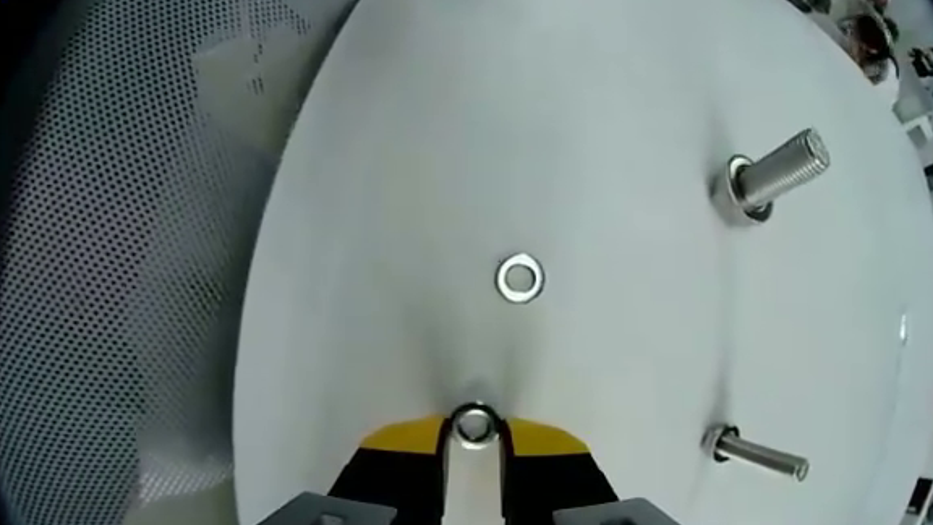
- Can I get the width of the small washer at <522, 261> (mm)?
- 19 mm.
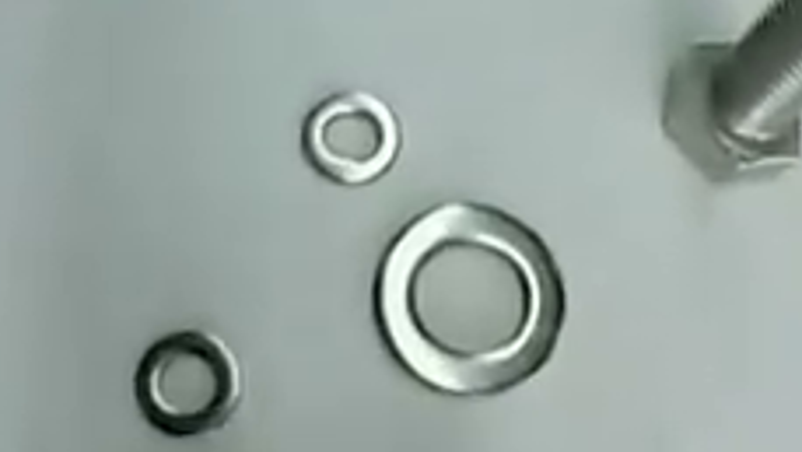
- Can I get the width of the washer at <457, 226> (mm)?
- 35 mm.
